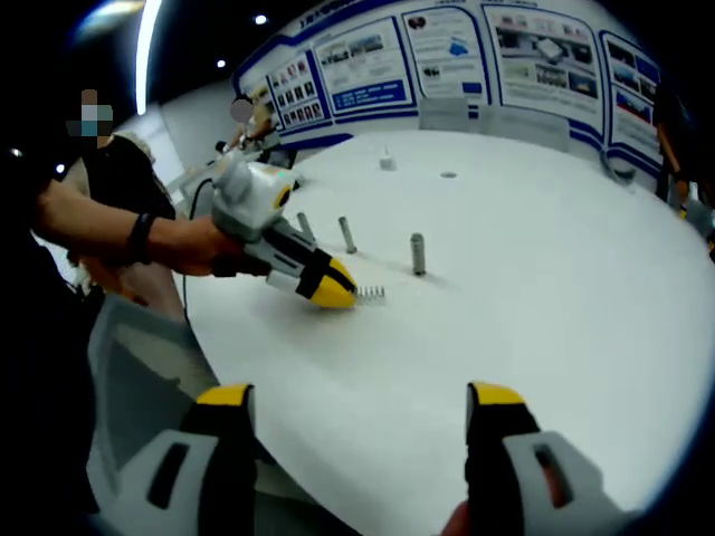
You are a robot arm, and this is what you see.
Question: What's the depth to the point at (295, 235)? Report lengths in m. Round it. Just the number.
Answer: 0.27

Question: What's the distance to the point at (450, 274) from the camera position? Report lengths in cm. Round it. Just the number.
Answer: 28

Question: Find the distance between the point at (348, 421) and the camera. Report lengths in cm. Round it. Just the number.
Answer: 18

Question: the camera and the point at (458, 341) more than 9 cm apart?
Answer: Yes.

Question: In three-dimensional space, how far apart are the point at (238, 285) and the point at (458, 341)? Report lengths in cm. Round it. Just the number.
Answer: 34

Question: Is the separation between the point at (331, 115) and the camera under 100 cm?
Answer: No.

